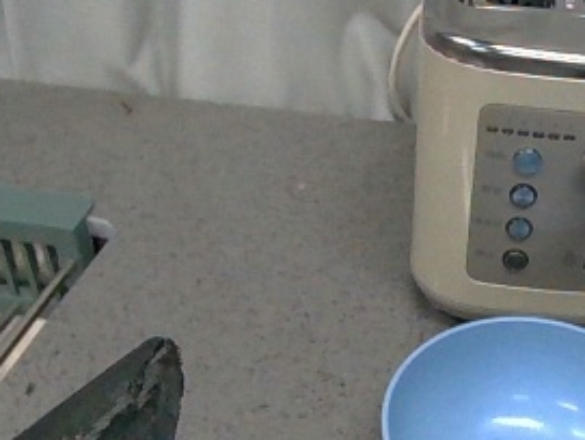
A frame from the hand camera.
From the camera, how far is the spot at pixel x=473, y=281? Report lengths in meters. 0.462 meters
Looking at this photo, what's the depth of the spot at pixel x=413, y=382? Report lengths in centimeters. 39.7 centimeters
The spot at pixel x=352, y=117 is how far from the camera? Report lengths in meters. 0.713 meters
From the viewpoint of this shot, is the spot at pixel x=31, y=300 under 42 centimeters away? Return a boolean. false
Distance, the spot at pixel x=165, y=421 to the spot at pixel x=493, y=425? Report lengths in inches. 13.9 inches
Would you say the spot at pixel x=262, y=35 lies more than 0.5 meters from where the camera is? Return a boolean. true
